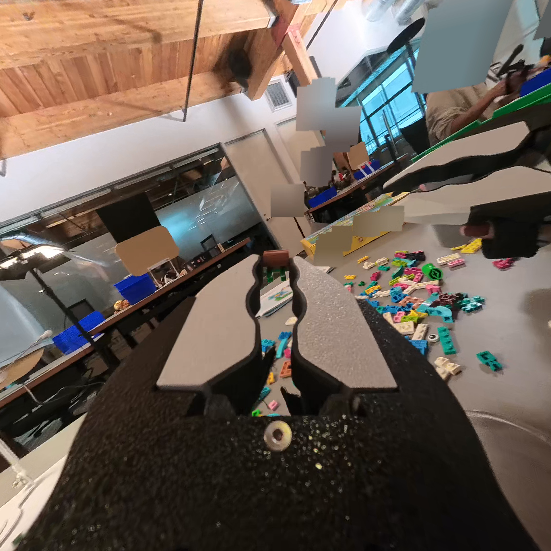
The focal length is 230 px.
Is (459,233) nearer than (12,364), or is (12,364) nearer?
(459,233)

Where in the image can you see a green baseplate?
(518,104)

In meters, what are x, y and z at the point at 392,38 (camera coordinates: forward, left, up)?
(3.955, -1.996, 4.048)

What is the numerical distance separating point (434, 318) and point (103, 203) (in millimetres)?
4275

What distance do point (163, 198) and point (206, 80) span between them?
2.094 meters

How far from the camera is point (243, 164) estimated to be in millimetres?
4216

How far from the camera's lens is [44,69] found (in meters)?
2.507

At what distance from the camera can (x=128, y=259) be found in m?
1.463

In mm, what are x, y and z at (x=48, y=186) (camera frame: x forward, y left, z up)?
(2976, 2917, 1140)

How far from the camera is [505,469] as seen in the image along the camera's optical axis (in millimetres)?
116

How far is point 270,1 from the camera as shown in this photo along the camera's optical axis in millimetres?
2961

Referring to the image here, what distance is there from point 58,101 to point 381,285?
14.675ft

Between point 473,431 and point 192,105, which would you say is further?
point 192,105

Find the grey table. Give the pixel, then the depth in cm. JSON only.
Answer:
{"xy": [492, 343], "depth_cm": 17.8}

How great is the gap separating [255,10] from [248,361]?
4.366 meters

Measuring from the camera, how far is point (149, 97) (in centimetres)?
343.9

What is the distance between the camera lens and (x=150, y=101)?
343.9cm

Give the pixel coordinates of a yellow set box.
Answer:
(310, 247)

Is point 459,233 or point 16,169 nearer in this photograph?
point 459,233

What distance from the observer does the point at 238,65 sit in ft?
12.104

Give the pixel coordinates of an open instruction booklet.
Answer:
(274, 298)
